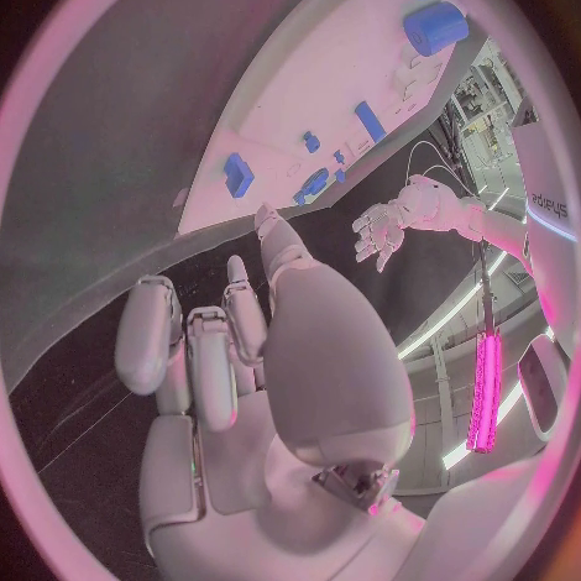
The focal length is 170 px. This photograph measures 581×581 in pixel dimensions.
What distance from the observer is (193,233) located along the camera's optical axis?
0.191 metres

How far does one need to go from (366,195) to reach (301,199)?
2.009 feet

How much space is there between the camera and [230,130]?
94 mm

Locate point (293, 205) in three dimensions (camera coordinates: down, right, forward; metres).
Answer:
(-0.161, 0.008, 0.378)

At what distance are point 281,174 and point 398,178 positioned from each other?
0.794m

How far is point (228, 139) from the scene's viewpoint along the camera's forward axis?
100mm

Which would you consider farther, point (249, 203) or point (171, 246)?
point (249, 203)

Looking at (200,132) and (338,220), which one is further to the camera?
(338,220)

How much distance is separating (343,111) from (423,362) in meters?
3.097

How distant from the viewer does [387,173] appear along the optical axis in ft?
2.209

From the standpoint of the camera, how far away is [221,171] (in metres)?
0.128

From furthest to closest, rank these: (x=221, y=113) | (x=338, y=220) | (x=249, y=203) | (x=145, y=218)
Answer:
(x=338, y=220) > (x=249, y=203) > (x=145, y=218) > (x=221, y=113)

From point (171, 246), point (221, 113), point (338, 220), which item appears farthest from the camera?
point (338, 220)

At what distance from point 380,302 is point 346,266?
34.9 cm

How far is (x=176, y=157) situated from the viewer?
0.085m

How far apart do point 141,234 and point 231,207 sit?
11.5 centimetres

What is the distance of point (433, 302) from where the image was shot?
1054 mm

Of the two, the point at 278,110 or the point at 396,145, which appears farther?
the point at 396,145

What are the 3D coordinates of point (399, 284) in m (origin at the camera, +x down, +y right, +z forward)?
(-0.032, 0.791, 1.061)

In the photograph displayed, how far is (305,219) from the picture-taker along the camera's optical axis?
1.011 meters

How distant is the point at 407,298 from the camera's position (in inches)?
42.64

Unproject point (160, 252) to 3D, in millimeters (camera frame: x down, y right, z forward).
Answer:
(-37, -158, 163)

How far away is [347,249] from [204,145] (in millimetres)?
1052
